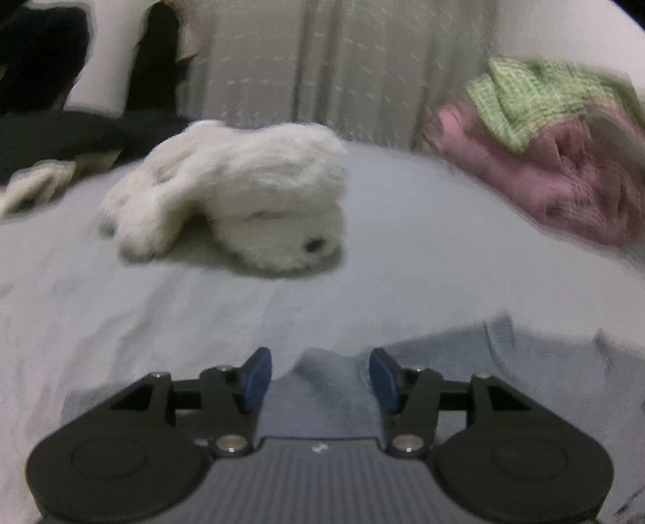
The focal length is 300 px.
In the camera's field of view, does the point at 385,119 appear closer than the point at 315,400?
No

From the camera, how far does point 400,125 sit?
174.7 centimetres

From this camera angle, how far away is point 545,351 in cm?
18.7

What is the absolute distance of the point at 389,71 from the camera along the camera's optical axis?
1.541 metres

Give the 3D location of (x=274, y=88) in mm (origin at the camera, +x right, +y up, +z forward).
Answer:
(-289, 1245, 1606)

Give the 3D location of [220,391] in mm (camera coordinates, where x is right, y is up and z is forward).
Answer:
(-31, -34, 87)

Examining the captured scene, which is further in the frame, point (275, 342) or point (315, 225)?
point (315, 225)

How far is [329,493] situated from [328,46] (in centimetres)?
207.1

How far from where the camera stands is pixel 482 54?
1367mm

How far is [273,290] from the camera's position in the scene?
8.34 inches

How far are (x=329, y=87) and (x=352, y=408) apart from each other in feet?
6.469

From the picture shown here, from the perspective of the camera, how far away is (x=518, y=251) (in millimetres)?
363

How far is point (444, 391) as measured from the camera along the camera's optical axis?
9.3 centimetres

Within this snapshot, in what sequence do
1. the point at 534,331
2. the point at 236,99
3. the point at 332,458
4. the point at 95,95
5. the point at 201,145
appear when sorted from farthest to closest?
the point at 236,99
the point at 95,95
the point at 201,145
the point at 534,331
the point at 332,458

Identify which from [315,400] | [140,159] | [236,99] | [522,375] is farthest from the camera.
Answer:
[236,99]

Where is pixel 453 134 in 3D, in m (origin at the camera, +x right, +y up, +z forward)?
(0.673, 0.757, 1.272)

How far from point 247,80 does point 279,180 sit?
6.222 feet

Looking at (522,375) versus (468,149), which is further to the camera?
(468,149)

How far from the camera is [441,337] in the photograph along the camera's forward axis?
184 mm

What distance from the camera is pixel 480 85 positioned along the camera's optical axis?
2.334 ft

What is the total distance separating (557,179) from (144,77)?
2098 millimetres

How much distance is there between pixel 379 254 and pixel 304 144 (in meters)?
0.128

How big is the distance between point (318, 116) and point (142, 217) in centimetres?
183.7
